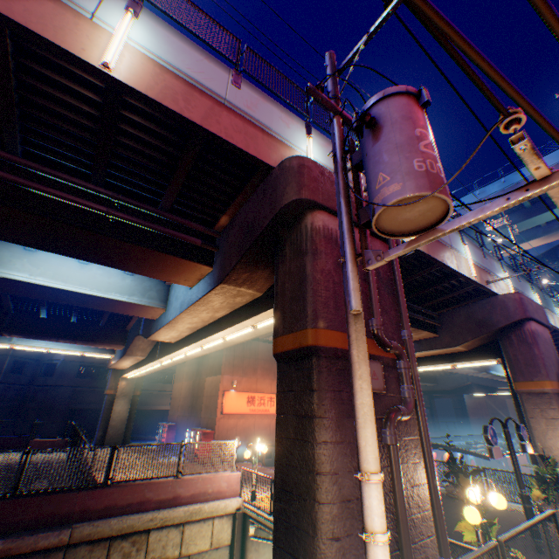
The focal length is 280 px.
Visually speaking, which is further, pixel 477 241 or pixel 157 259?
pixel 477 241

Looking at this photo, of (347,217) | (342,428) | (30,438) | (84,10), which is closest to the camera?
(347,217)

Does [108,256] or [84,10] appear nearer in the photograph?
[84,10]

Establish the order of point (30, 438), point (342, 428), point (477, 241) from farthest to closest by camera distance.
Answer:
point (30, 438)
point (477, 241)
point (342, 428)

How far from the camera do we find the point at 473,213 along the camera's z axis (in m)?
2.46

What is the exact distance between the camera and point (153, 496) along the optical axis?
10328 millimetres

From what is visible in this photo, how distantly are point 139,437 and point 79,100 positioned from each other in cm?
4106

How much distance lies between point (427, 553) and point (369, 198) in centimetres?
629

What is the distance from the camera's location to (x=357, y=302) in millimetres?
3090

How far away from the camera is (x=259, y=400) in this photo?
73.6ft

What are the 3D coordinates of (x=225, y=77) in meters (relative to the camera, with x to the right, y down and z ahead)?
(-1.38, -5.21, 7.20)

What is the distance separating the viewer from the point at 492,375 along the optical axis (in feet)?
110

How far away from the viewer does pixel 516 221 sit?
31391 millimetres

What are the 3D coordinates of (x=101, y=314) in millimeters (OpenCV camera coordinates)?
(-12699, 2527, 19969)

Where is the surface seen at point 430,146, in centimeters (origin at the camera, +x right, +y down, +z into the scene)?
(161, -142, 298)

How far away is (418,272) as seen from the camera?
40.6 feet

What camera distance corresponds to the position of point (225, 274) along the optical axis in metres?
8.01

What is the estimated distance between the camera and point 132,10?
6.03 metres

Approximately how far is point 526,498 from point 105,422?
104 feet

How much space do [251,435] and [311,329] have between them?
19.6 meters

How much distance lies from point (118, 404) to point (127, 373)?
432cm

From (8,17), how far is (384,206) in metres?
6.67

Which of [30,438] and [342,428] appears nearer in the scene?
[342,428]
